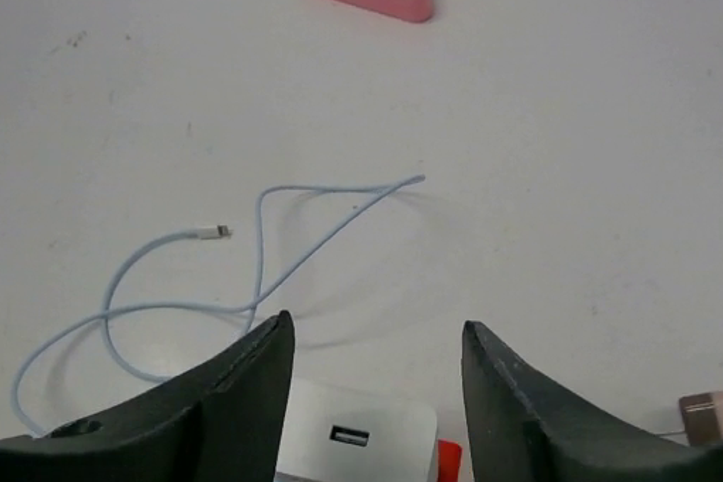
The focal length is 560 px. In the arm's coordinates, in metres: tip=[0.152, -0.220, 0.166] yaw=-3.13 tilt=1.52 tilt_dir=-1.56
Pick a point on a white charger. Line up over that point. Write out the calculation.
White charger: pixel (359, 454)
Where the gripper would land: (377, 400)
Offset right in the picture ≈ -0.005 m
Offset up in the picture ≈ -0.018 m
Picture right, in the arm's axes = (cos(yaw), sin(yaw)) = (cos(-3.13), sin(-3.13)) = (-1.000, -0.012)
Picture up, in the arm's axes = (-sin(yaw), cos(yaw)) = (0.012, -1.000)
Move = offset right × picture right + offset up × picture up = -0.005 × (-1.000, -0.012) + (-0.018) × (0.012, -1.000) = (0.005, 0.018) m
New position = tip + move = (0.152, -0.220) + (0.005, 0.018) = (0.157, -0.202) m
Distance to move = √(0.005² + 0.018²) = 0.019 m
Already lined up (within 0.02 m)? 0.019 < 0.02, so yes
